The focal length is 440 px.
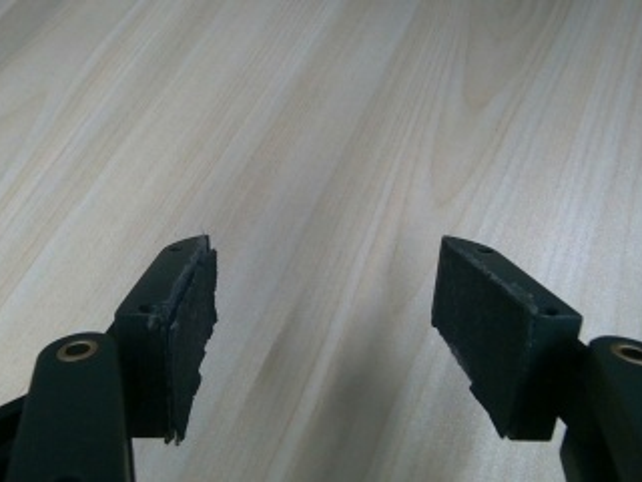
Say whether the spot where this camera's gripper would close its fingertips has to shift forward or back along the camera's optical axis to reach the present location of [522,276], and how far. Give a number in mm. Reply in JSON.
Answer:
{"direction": "back", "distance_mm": 31}

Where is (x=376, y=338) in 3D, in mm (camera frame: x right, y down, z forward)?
(16, 29, 132)

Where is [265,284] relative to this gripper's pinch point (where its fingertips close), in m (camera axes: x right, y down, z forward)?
(-0.019, 0.007, 0.027)

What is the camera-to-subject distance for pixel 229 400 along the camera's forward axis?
126 mm

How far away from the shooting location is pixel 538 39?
0.179 metres

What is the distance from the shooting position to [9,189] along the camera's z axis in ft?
0.514

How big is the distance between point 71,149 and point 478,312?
0.158 metres

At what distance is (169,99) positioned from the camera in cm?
17.2

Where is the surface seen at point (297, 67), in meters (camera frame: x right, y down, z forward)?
(-0.010, -0.071, 0.176)

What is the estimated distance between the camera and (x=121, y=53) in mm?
183

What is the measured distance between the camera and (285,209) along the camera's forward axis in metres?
0.150

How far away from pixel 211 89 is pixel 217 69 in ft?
0.036

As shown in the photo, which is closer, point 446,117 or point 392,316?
point 392,316

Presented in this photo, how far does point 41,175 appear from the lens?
159 millimetres

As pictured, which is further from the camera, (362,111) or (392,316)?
(362,111)

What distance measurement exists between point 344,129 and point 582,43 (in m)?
0.101

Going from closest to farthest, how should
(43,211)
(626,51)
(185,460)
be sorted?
1. (185,460)
2. (43,211)
3. (626,51)

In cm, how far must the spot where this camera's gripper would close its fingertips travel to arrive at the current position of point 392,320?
3.4

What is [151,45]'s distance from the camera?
185mm

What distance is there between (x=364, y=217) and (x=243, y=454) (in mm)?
82

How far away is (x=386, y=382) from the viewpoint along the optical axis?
12.7 cm

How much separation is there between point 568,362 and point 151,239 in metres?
0.125

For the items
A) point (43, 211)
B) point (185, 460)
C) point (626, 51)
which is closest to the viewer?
point (185, 460)

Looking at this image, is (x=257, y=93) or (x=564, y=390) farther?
(x=257, y=93)

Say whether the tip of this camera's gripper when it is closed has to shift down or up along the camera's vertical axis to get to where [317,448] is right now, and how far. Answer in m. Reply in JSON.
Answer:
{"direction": "down", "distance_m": 0.051}

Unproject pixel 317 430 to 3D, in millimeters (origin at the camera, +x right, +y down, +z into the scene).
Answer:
(-1, 53, 122)

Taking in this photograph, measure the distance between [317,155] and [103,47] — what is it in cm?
11.4
